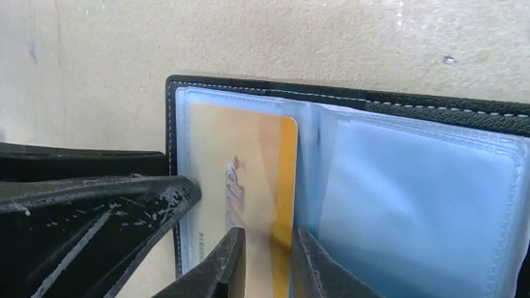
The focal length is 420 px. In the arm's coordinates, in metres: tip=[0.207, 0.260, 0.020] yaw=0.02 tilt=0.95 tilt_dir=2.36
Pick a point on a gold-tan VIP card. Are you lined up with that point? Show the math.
Gold-tan VIP card: at (240, 153)
Spot straight below the gripper: (279, 230)
Offset right in the image ≈ -0.019 m
Offset up in the image ≈ 0.026 m
Image right, in the arm's axes = (cos(yaw), sin(yaw)) = (cos(0.02), sin(0.02)) = (1.000, 0.020)
Image up, in the arm's axes = (-sin(yaw), cos(yaw)) = (-0.020, 1.000)
Move = offset right × image right + offset up × image up = -0.019 × (1.000, 0.020) + 0.026 × (-0.020, 1.000) = (-0.020, 0.026) m
Goal = tip + move = (0.207, 0.260) + (-0.020, 0.026) = (0.187, 0.286) m
Distance to move = √((-0.020)² + 0.026²) = 0.033 m
Lined up (within 0.02 m)? 0.033 ≥ 0.02, so no
